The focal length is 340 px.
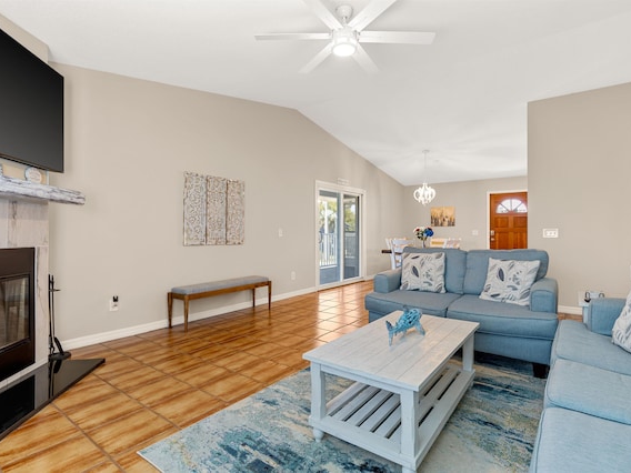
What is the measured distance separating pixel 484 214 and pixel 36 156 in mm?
8539

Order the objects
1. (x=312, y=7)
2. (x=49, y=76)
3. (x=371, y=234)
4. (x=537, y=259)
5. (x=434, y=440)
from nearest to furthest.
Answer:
(x=434, y=440)
(x=312, y=7)
(x=49, y=76)
(x=537, y=259)
(x=371, y=234)

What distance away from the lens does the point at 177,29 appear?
2711mm

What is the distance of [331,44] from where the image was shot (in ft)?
8.43

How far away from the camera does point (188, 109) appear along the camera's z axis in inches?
157

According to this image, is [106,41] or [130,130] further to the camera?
[130,130]

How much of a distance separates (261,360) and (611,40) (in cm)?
446

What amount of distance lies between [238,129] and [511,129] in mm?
4282

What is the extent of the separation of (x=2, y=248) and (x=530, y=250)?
434cm

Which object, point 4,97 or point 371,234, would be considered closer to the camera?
point 4,97

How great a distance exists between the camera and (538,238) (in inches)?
178

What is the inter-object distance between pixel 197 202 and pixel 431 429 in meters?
3.44

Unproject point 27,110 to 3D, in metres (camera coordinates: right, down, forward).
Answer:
(-2.08, -0.91, 2.43)

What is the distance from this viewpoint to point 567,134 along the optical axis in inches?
170

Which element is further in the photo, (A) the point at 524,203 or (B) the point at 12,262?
(A) the point at 524,203

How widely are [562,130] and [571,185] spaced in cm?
73

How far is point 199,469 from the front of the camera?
155cm

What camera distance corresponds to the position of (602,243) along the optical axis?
4.13 meters

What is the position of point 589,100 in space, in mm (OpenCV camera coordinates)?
(3403, -1692, 4173)

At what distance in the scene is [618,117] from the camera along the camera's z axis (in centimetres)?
402

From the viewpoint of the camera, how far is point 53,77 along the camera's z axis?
8.82ft

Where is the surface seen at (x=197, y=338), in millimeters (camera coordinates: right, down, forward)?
(-1218, 1045, 3451)

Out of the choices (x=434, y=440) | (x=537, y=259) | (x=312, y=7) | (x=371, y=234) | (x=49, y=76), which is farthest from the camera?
(x=371, y=234)
